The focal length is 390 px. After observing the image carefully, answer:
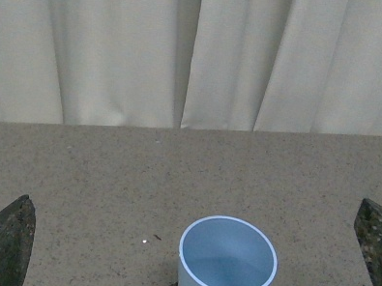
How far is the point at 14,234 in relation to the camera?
0.082 meters

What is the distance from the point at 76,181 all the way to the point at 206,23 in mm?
289

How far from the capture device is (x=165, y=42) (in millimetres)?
576

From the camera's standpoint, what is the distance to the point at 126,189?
0.517 m

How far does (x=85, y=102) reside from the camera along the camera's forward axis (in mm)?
635

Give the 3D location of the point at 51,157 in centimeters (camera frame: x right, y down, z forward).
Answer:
(-20.8, 2.1, 56.1)

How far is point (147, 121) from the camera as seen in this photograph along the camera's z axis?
65.2 centimetres

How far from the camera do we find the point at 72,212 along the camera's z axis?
0.472 metres

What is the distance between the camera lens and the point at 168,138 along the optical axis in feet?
2.076

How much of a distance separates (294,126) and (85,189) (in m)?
0.369

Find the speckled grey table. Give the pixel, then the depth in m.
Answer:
[88,181], 0.524 m

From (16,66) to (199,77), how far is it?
11.23 inches

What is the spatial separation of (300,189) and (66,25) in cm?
41.9

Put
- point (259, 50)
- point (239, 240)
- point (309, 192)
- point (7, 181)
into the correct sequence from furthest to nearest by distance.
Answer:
point (259, 50) > point (309, 192) > point (7, 181) > point (239, 240)

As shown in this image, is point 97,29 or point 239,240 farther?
point 97,29

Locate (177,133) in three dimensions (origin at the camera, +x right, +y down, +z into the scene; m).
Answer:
(-0.024, -0.017, 0.650)

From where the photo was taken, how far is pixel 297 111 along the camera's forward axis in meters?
0.657

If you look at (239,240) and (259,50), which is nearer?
(239,240)
